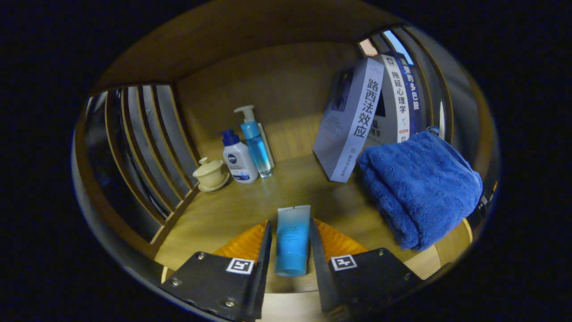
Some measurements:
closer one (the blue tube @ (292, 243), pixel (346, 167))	The blue tube @ (292, 243).
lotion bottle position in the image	(239, 158)
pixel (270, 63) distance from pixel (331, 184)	348 mm.
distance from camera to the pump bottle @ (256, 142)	296 mm.
